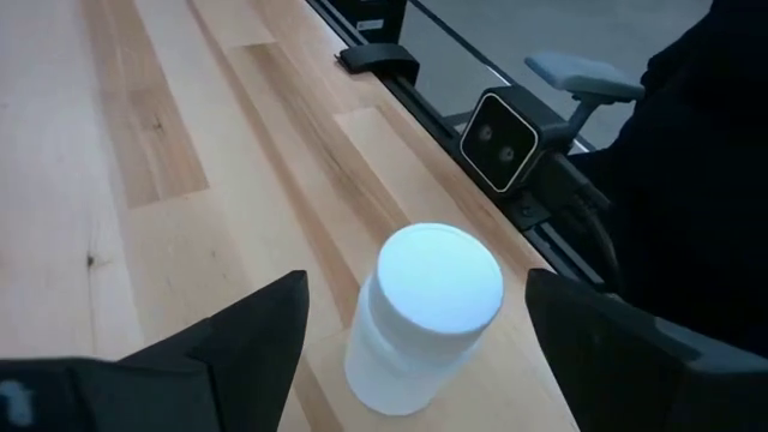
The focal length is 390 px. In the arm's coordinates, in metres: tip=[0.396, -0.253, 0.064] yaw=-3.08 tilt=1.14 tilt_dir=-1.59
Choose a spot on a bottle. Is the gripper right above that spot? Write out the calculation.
Bottle: at (430, 298)
Going straight down, the gripper lands at: (422, 287)
Offset right in the image ~ 0.000 m
Offset up in the image ~ -0.007 m
Image right, in the arm's axes = (cos(yaw), sin(yaw)) = (cos(-3.08), sin(-3.08)) = (-0.998, -0.062)
Image up, in the arm's axes = (-sin(yaw), cos(yaw)) = (0.062, -0.998)
Move = offset right * image right + offset up * image up = 0.000 * (-0.998, -0.062) + (-0.007) * (0.062, -0.998) = (0.000, 0.007) m
New position = tip + move = (0.396, -0.253) + (0.000, 0.007) = (0.396, -0.246) m
Distance to move = sqrt(0.000**2 + 0.007**2) = 0.007 m
Lined up (within 0.02 m)? 0.007 < 0.02, so yes
